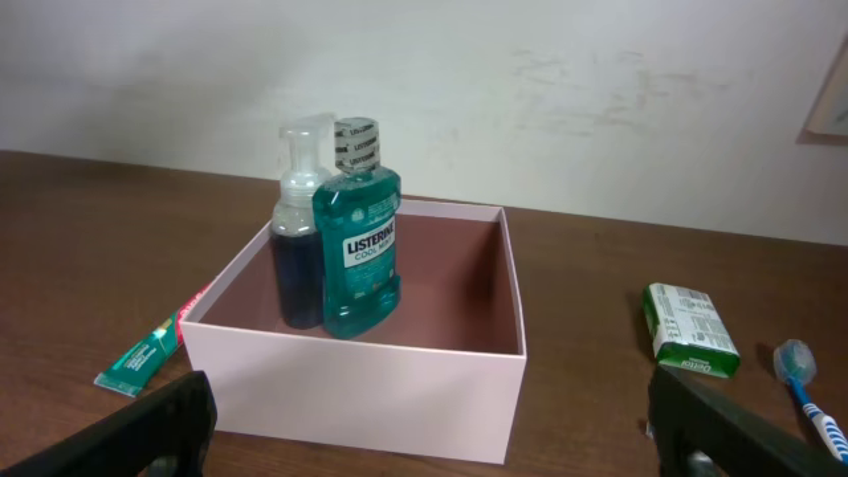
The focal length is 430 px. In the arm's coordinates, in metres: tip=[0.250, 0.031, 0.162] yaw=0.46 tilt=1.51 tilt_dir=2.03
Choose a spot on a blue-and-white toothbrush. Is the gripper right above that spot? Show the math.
Blue-and-white toothbrush: at (793, 355)
Where the gripper would land: below the image
Error right in the image ≈ 0.300 m
Error up in the image ≈ 0.188 m
Image right, in the arm's axes = (cos(yaw), sin(yaw)) = (cos(0.46), sin(0.46)) = (0.896, 0.444)
Image up, in the arm's axes = (-sin(yaw), cos(yaw)) = (-0.444, 0.896)
Move = error right × image right + error up × image up = 0.300 × (0.896, 0.444) + 0.188 × (-0.444, 0.896) = (0.185, 0.302) m
Goal = tip + move = (0.250, 0.031) + (0.185, 0.302) = (0.435, 0.333) m
Distance to move = √(0.185² + 0.302²) = 0.354 m
Lined up (within 0.02 m)? 0.354 ≥ 0.02, so no
